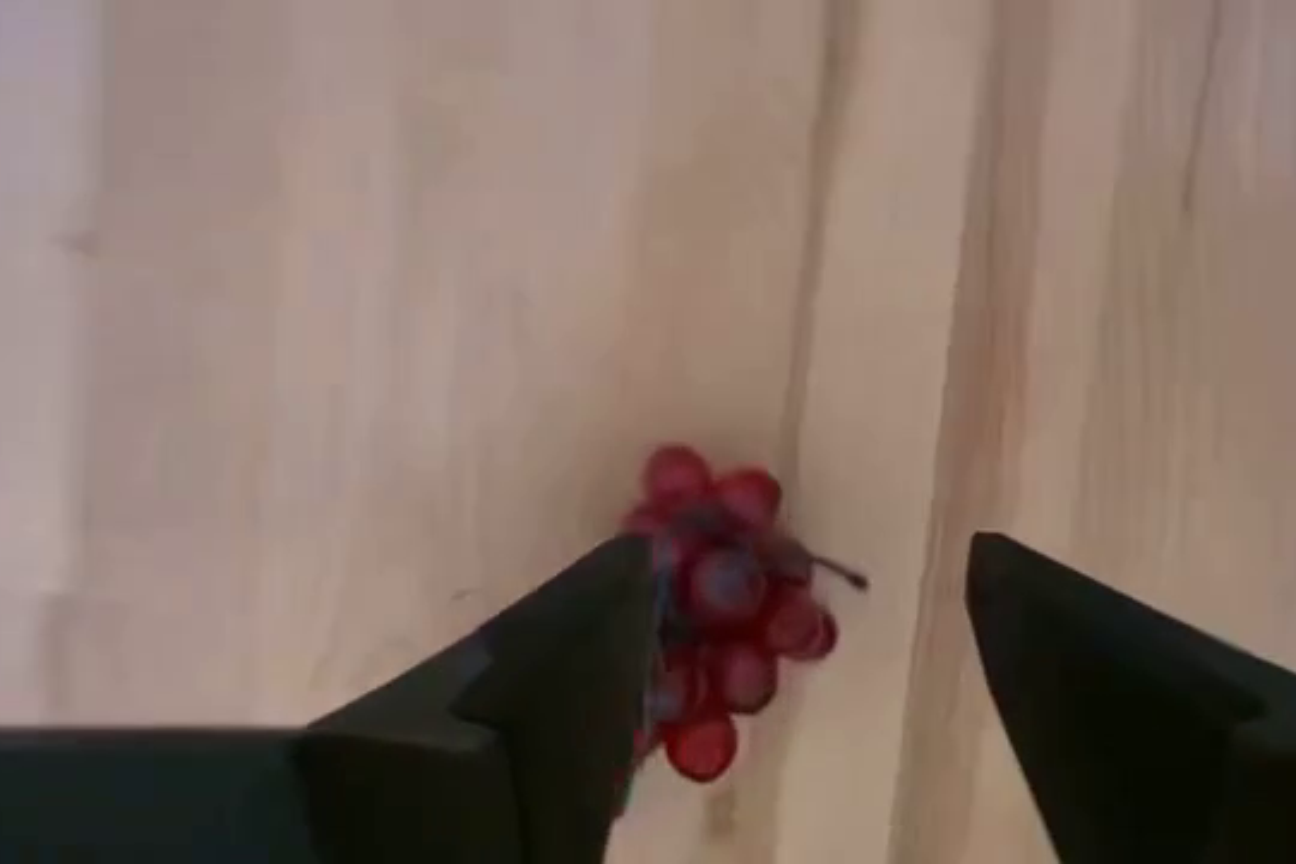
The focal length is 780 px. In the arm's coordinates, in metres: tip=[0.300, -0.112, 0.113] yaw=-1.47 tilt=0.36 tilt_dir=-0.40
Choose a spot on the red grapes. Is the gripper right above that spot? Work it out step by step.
Red grapes: at (726, 610)
Going straight down, the gripper lands at: (715, 504)
Offset right in the image: about 0.001 m
Offset up in the image: about -0.024 m
Image right, in the arm's axes = (cos(yaw), sin(yaw)) = (cos(-1.47), sin(-1.47)) = (0.101, -0.995)
Image up, in the arm's axes = (-sin(yaw), cos(yaw)) = (0.995, 0.101)
Move = offset right * image right + offset up * image up = 0.001 * (0.101, -0.995) + (-0.024) * (0.995, 0.101) = (-0.024, -0.003) m
New position = tip + move = (0.300, -0.112) + (-0.024, -0.003) = (0.276, -0.115) m
Distance to move = sqrt((-0.024)^2 + (-0.003)^2) = 0.024 m
Lined up (within 0.02 m)? 0.024 >= 0.02, so no
